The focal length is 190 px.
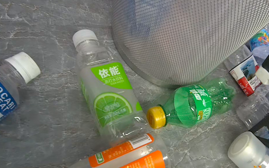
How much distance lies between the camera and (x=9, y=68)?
25.7 cm

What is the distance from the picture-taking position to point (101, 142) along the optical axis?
0.286 metres

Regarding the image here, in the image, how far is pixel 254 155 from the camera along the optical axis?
27.3 centimetres

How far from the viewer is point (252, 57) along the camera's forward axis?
0.380 m

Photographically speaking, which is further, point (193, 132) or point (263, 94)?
point (263, 94)

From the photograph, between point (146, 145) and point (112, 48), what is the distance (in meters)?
0.186

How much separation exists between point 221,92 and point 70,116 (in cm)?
23.2

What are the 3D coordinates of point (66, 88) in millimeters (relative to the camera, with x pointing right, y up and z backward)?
(-92, -8, -310)

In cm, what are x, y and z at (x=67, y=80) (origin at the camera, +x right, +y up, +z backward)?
(-9.2, 0.3, -31.6)

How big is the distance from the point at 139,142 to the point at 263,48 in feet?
1.260

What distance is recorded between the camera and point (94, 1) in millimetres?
397

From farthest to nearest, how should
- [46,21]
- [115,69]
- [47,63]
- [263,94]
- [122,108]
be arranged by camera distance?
1. [263,94]
2. [46,21]
3. [47,63]
4. [115,69]
5. [122,108]

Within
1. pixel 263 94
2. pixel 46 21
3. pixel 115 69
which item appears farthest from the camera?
pixel 263 94

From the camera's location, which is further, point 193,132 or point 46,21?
point 46,21

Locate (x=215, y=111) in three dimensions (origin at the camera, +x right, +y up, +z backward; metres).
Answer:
(0.132, -0.042, -0.298)

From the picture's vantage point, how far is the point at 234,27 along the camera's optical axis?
210 millimetres

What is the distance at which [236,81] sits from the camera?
0.386 meters

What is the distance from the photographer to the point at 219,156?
0.314 metres

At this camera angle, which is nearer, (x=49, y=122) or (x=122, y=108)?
(x=122, y=108)

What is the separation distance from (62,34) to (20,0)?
0.251 feet

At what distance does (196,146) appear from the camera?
0.314 m

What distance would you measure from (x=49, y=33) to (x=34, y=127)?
14.0 centimetres

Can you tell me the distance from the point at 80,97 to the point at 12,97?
0.080 m
